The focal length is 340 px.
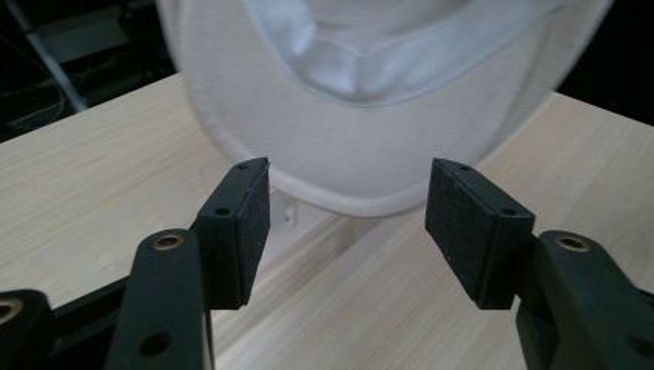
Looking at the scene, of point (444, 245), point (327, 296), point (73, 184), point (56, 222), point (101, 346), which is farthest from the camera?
point (73, 184)

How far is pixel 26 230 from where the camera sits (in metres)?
0.30

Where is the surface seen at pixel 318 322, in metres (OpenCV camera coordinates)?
(-0.006, 0.097, 0.236)

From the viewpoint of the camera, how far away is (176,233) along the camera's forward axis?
0.243 feet

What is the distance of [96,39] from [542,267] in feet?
5.96

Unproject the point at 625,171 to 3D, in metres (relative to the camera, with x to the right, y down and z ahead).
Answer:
(0.291, -0.013, 0.324)

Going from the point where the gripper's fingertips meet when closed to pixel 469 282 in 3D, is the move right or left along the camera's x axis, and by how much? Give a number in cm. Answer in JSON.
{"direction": "right", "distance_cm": 2.7}

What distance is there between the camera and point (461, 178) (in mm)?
94

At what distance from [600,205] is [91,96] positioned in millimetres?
2068

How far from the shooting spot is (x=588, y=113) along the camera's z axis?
39.1cm

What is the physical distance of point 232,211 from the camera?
0.255 ft

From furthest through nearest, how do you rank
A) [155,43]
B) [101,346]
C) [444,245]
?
[155,43] > [444,245] > [101,346]

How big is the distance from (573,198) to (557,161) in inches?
1.96

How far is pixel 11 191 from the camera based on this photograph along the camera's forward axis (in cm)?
33.0

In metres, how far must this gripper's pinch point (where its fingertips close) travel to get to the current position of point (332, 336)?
0.16

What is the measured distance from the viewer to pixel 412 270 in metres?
0.26

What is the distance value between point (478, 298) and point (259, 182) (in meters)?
0.07

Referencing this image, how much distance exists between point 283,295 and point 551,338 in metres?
0.21

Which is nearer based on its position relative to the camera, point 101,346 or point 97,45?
point 101,346

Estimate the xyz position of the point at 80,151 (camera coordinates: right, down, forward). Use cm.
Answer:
(-27.6, -3.8, 37.2)

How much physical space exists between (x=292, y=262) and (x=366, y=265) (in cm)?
5.9

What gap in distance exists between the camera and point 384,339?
227mm

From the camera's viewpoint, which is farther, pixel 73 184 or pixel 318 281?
pixel 73 184

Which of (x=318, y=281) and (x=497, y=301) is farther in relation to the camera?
(x=318, y=281)

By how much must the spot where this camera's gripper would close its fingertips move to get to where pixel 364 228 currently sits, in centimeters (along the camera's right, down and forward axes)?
(2.2, 3.6, 17.7)

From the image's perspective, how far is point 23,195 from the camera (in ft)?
1.07

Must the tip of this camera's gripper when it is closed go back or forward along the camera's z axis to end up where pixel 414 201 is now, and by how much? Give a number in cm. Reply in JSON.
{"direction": "forward", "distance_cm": 10.0}
